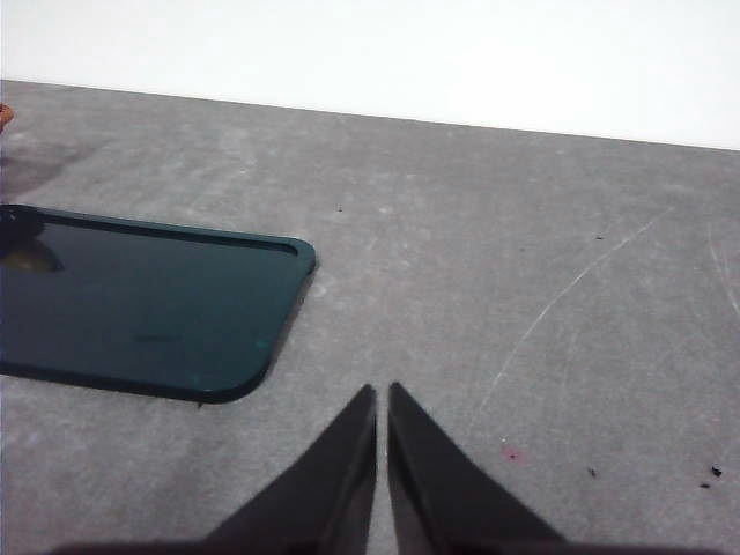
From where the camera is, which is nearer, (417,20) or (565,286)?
(565,286)

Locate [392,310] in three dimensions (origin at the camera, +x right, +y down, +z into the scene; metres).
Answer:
(0.009, 0.023, 0.343)

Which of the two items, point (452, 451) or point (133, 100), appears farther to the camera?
point (133, 100)

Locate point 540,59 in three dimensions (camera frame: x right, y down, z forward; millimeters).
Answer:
(192, -258, 623)

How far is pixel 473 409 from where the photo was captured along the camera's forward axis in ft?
0.898

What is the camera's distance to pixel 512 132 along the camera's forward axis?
0.672 m

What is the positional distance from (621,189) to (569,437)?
0.356m

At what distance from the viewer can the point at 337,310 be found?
34.0 centimetres

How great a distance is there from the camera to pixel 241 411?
0.265m

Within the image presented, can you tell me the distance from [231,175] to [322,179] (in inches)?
3.43

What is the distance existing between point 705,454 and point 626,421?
3.8 centimetres

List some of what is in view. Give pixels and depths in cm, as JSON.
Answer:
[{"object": "dark tray", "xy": [140, 301], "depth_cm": 33.1}]

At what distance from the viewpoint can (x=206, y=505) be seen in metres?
0.221

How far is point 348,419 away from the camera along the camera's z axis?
0.335ft

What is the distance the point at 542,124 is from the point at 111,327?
554 millimetres

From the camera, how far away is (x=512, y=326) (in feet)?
1.099

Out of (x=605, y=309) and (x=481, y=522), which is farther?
(x=605, y=309)

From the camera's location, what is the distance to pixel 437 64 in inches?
25.27
